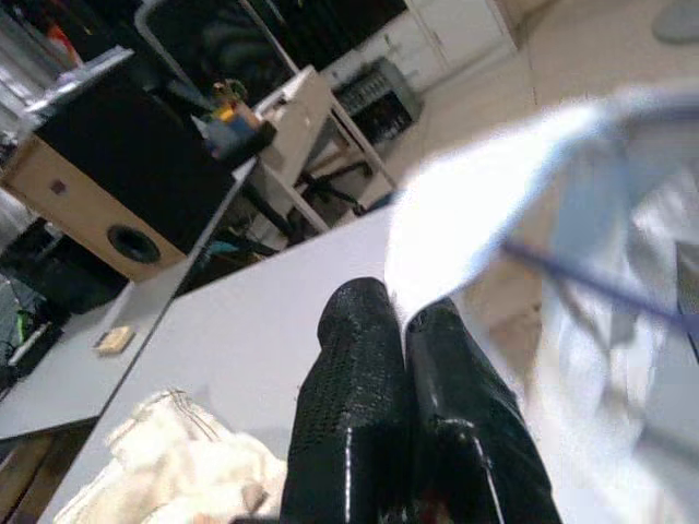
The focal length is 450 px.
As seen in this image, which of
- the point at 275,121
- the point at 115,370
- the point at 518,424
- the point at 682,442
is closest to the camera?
the point at 518,424

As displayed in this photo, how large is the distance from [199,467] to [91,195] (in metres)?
0.69

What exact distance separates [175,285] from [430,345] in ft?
2.81

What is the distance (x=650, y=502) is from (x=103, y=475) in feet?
1.74

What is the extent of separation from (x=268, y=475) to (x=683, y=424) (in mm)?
247

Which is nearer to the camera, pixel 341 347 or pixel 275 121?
pixel 341 347

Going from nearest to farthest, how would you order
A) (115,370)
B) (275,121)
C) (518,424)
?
(518,424)
(115,370)
(275,121)

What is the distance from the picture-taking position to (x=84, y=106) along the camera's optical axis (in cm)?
84.5

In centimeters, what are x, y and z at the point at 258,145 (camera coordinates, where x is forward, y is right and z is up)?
(109.7, -22.8, 29.0)

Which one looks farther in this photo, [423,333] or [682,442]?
[682,442]

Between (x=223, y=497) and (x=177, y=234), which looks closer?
(x=223, y=497)

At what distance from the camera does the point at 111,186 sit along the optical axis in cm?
84.0

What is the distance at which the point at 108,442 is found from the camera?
485 mm

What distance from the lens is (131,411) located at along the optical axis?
0.61 meters

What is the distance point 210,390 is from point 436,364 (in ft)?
1.63

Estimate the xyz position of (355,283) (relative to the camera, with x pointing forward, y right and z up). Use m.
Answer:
(0.081, 0.001, -0.004)

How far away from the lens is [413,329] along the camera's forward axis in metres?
0.07

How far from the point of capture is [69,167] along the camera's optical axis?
0.81 meters

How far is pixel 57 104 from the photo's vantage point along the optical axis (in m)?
0.85

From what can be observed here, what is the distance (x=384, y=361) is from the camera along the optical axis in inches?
2.53

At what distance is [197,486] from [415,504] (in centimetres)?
32.9

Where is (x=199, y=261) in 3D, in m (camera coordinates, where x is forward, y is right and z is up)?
(0.897, -0.305, 0.003)

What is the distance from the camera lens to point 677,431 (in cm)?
20.7
